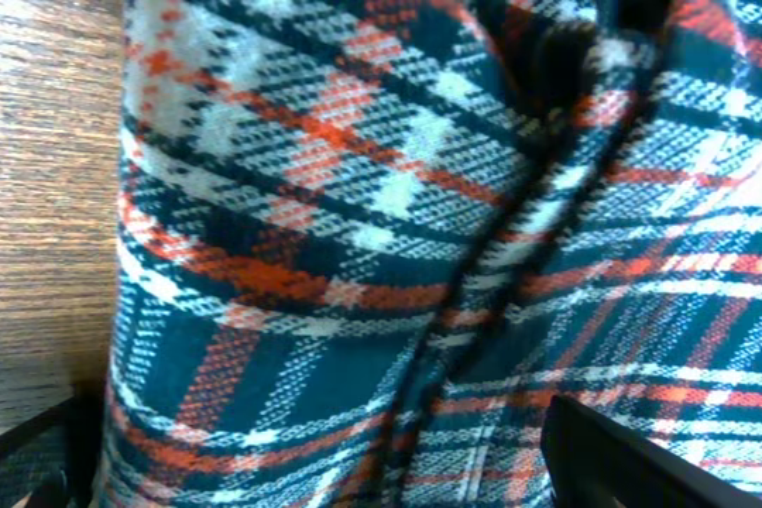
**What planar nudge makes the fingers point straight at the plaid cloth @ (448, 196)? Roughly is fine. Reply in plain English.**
Needs 1 inch to the right and 2 inches up to point at the plaid cloth @ (448, 196).

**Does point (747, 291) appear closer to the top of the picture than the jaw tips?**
Yes.

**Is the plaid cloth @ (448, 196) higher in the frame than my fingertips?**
Yes.

